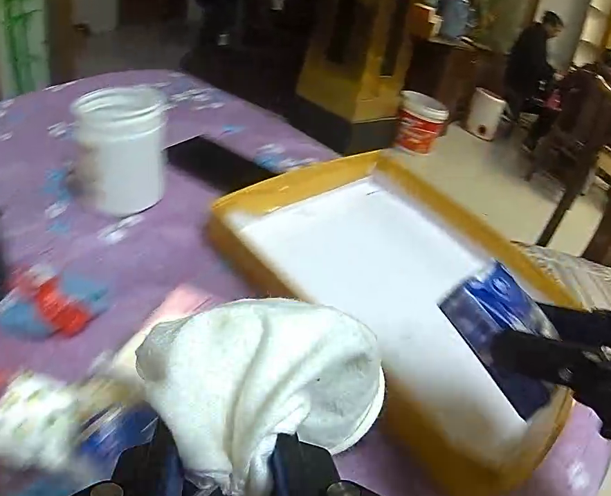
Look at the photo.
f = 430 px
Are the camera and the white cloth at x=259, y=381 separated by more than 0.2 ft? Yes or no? yes
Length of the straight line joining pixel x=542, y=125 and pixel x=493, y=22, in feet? Estimated: 3.0 ft.
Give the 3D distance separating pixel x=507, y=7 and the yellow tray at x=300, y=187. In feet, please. Straight line: 12.2 ft.
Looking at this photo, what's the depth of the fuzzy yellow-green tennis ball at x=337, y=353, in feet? No fuzzy yellow-green tennis ball in view, so I can't say.
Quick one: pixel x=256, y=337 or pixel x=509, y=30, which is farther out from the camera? I'd go with pixel x=509, y=30.
